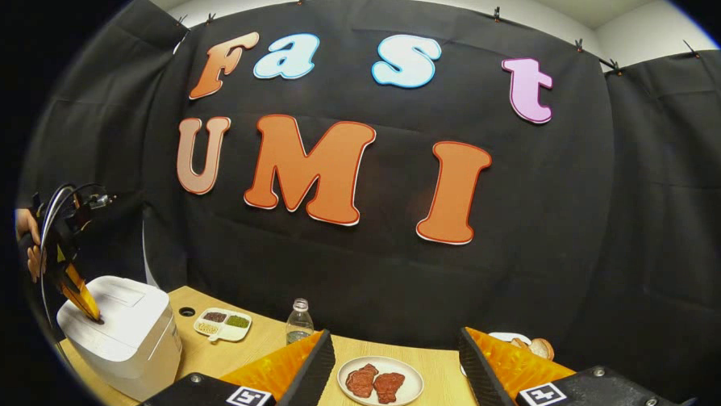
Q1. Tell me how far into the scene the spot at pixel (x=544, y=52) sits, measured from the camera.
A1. around 58.2 centimetres

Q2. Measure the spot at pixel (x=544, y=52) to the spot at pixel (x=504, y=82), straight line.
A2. around 28.1 centimetres

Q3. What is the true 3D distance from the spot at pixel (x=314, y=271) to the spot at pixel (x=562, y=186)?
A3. around 80.2 centimetres

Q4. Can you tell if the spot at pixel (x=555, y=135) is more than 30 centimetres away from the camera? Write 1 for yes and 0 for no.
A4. 1

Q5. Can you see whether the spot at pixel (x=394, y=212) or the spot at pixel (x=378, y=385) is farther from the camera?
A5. the spot at pixel (x=394, y=212)

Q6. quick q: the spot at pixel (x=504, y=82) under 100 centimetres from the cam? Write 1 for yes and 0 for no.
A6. 1

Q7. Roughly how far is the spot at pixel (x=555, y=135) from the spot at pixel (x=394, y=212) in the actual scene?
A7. around 56.8 centimetres

